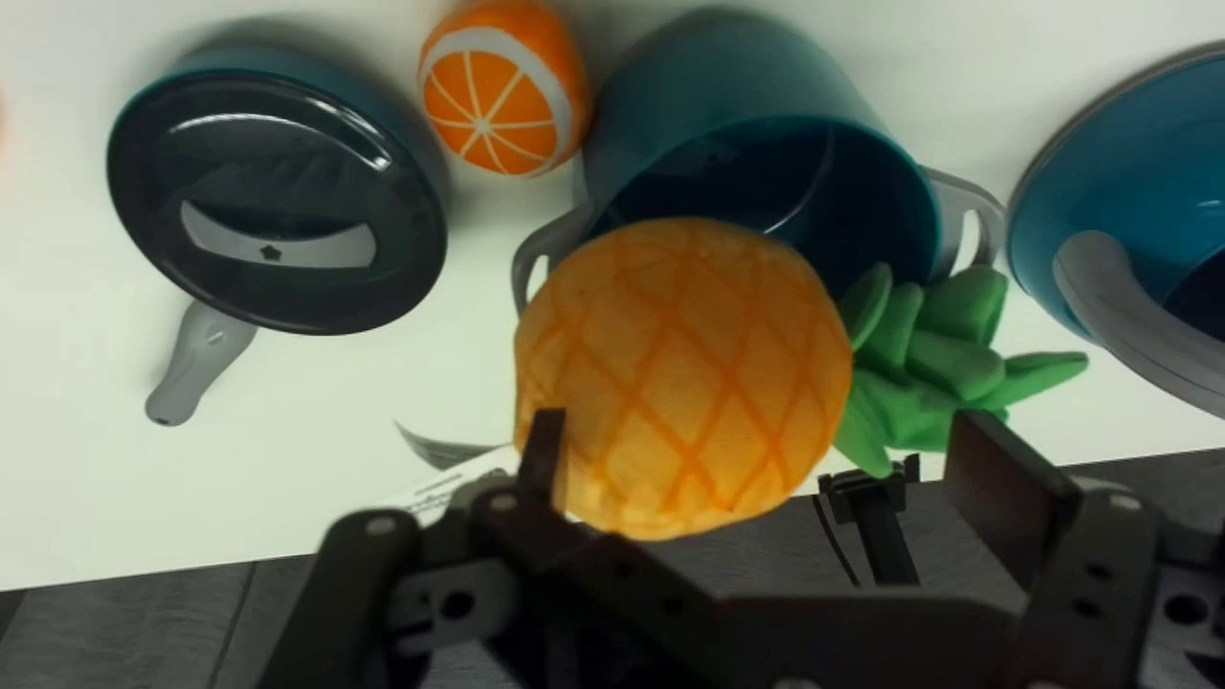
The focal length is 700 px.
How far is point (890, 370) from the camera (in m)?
0.21
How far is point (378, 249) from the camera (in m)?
0.25
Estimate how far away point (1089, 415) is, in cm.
41.8
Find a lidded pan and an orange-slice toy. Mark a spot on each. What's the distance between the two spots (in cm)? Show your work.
Lidded pan: at (278, 211), depth ≈ 23.9 cm
Orange-slice toy: at (498, 91), depth ≈ 20.6 cm
Offset in the image plane ≈ 8.5 cm
Depth offset = 23.9 - 20.6 = 3.3 cm
Total distance = √(offset in the image plane² + depth offset²) = √(8.5² + 3.3²) = 9.1 cm
